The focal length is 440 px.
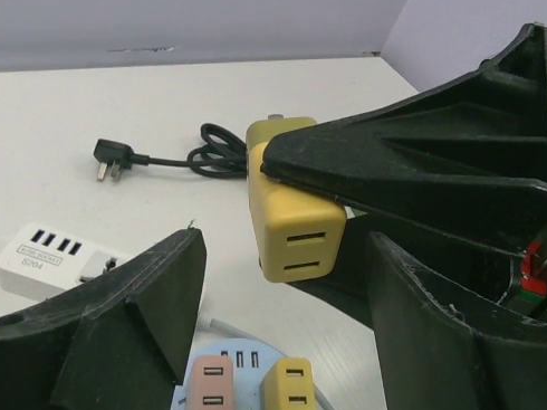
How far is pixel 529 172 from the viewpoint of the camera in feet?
0.390

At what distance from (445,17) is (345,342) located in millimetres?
646

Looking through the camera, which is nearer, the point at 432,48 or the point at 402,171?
the point at 402,171

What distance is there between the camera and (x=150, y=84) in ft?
1.923

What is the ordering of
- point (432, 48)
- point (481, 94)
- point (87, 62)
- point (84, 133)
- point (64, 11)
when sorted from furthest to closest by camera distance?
1. point (432, 48)
2. point (87, 62)
3. point (64, 11)
4. point (84, 133)
5. point (481, 94)

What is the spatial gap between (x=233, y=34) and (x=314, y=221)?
64.1 centimetres

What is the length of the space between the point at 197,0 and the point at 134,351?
0.624 m

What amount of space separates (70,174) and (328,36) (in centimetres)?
55.4

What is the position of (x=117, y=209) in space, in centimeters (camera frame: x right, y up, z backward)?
(-15.2, -0.4, -43.6)

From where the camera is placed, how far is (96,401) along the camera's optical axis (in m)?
0.075

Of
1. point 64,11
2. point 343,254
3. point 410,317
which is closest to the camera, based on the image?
point 410,317

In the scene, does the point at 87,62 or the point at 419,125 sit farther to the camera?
the point at 87,62

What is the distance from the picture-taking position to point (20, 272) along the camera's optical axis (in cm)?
33.6

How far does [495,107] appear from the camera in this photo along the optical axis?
143 millimetres

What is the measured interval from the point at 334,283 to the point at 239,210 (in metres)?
0.329

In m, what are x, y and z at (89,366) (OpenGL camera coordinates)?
(-0.029, -0.026, -0.072)

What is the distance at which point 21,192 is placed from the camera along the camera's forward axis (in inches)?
16.47

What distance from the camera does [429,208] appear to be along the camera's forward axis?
0.378 ft

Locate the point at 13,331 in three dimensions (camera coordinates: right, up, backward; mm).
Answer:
(-36, -18, -63)

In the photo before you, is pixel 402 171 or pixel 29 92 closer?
pixel 402 171

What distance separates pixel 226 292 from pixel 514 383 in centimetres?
37.1

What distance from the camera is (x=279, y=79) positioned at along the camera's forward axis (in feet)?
2.272

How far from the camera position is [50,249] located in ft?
1.162
